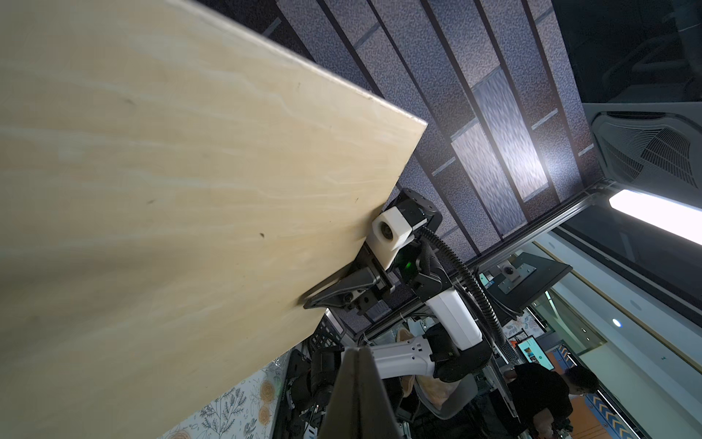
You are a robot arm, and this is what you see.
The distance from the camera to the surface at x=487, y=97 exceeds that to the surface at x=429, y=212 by 34.0 cm.
